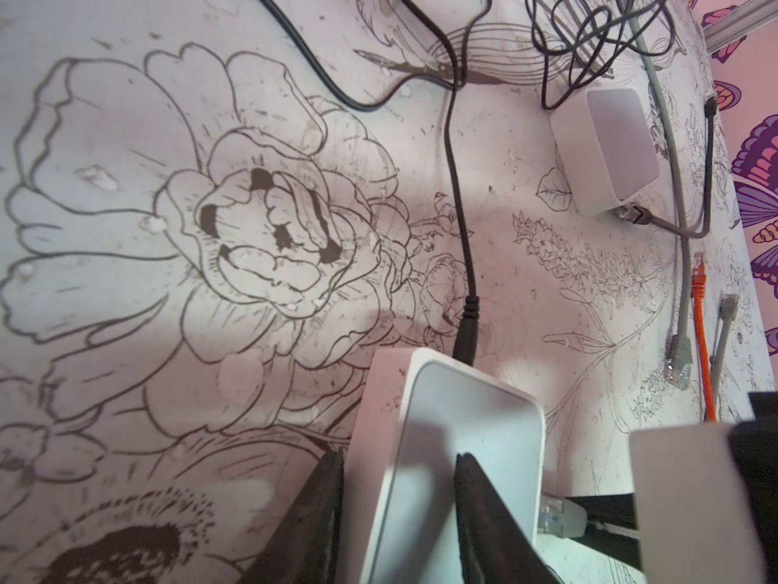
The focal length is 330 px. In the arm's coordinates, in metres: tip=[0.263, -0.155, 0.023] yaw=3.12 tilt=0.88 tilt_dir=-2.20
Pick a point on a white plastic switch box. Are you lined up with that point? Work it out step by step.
White plastic switch box: pixel (600, 130)
Going straight down, the gripper lands at: (396, 475)
Offset right in the image ≈ 0.139 m
Offset up in the image ≈ 0.156 m
Image right, in the arm's axes = (cos(yaw), sin(yaw)) = (cos(3.12), sin(3.12)) = (-1.000, 0.022)
Image up, in the arm's axes = (-sin(yaw), cos(yaw)) = (-0.022, -1.000)
Move = offset right * image right + offset up * image up = 0.139 * (-1.000, 0.022) + 0.156 * (-0.022, -1.000) = (-0.142, -0.153) m
Goal = tip + move = (0.263, -0.155) + (-0.142, -0.153) = (0.121, -0.308) m
Length of the move = sqrt((-0.142)^2 + (-0.153)^2) = 0.209 m
Lined up (within 0.02 m)? 0.209 >= 0.02, so no
